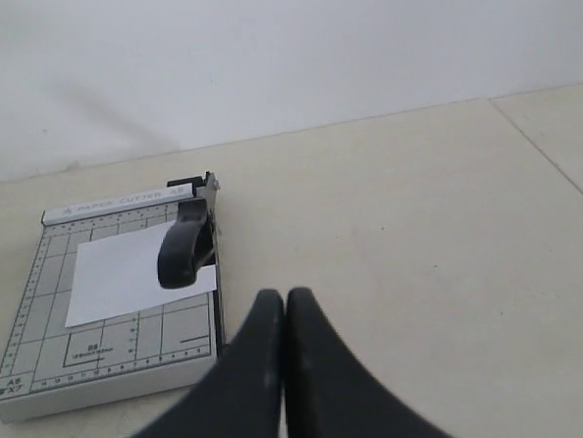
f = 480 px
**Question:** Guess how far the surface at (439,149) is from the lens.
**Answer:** 604 millimetres.

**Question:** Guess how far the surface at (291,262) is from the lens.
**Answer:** 494 millimetres.

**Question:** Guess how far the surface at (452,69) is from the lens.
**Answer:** 638 millimetres.

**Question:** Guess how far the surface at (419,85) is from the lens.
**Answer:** 648 millimetres.

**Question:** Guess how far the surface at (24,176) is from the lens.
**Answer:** 661 millimetres.

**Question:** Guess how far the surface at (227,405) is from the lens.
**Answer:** 71 millimetres.

